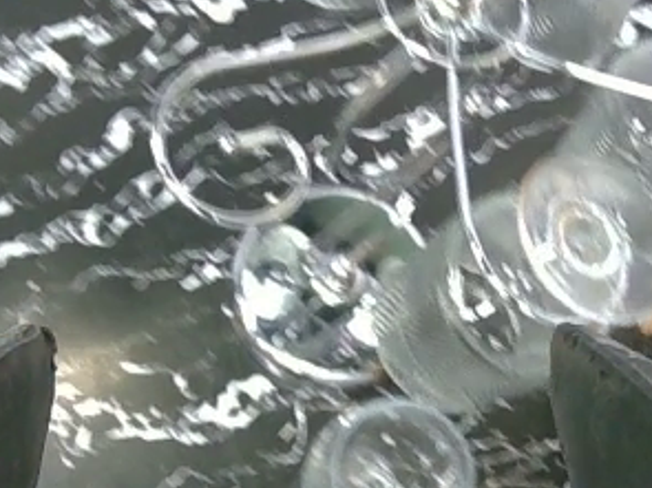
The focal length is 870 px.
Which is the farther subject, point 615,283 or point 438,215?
point 438,215

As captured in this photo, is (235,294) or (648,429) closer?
(648,429)

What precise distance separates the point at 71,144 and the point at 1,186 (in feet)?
0.191

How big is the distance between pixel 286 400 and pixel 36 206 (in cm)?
22.2

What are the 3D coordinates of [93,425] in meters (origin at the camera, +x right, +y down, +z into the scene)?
(-0.149, 0.116, 0.555)

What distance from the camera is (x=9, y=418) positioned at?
0.126m

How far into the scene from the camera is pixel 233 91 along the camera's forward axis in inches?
26.00

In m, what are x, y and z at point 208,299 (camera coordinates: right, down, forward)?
(-0.081, 0.038, 0.595)

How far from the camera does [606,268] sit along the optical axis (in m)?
0.265

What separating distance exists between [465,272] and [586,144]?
100 mm

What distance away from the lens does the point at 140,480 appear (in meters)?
0.545

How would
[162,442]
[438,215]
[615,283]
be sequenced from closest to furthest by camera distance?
[615,283]
[162,442]
[438,215]

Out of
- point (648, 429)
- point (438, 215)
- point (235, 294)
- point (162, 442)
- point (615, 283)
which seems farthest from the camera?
point (438, 215)

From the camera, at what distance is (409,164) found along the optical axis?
0.653 metres

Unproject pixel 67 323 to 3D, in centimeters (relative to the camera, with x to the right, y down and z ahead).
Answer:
(-17.3, 5.3, 57.7)

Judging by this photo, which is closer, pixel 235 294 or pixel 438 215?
pixel 235 294

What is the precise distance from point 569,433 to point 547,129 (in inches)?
22.41

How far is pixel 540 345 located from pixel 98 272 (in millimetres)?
392

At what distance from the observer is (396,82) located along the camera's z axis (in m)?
0.680

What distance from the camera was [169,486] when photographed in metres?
0.546

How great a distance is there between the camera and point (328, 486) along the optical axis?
1.402 ft

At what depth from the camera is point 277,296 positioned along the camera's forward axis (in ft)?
1.940

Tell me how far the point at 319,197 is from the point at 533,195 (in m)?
0.362
